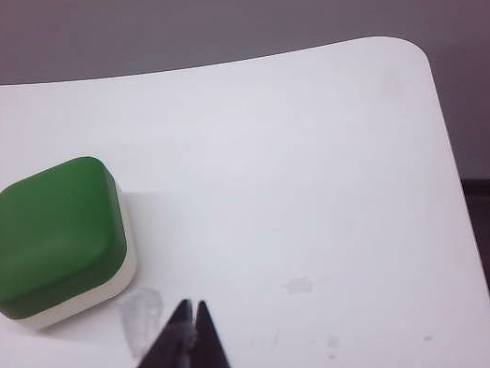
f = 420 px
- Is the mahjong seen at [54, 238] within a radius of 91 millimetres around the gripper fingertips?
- Nope.
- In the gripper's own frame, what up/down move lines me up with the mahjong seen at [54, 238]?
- Down 105 millimetres.
